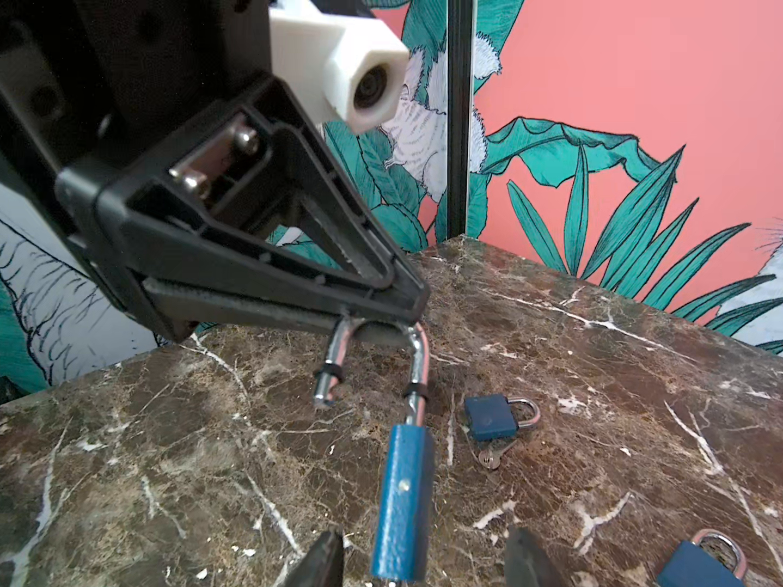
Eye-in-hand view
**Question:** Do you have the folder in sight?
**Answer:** no

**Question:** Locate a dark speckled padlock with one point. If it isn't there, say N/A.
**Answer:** N/A

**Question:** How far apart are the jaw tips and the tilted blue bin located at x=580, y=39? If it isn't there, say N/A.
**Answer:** N/A

